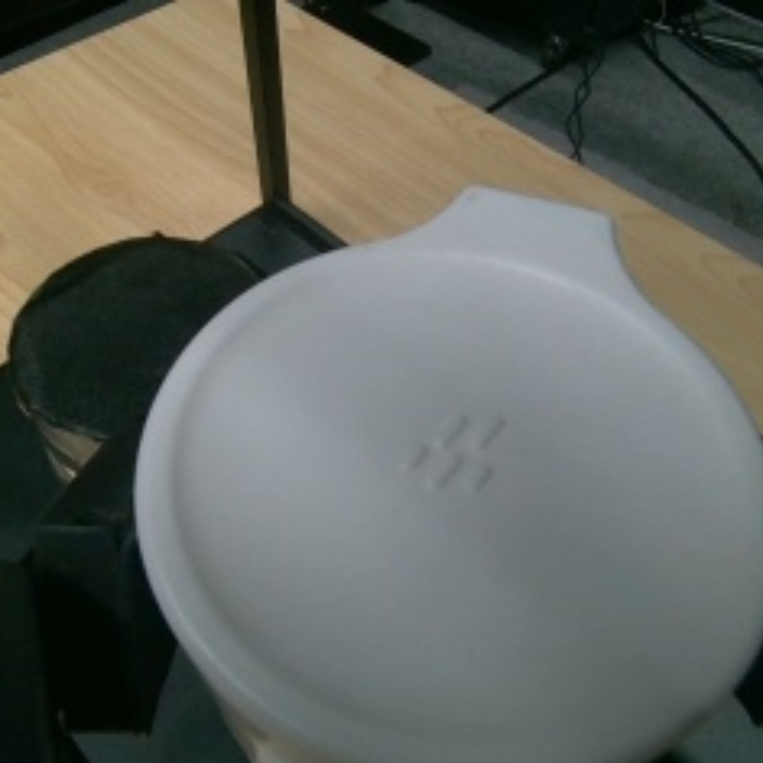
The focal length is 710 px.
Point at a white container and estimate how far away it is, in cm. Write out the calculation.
Pixel: (462, 527)
Edge pixels: (188, 654), (726, 386)
Apparent size = √((726 - 188)² + (654 - 386)²) = 601 px
Physical size ≈ 5.0 cm
Depth = focal length × physical size / apparent size = 710 × 5.0 / 601 = 5.9 cm
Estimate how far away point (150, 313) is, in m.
0.147
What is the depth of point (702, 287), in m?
0.321
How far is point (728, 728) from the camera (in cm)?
20.1
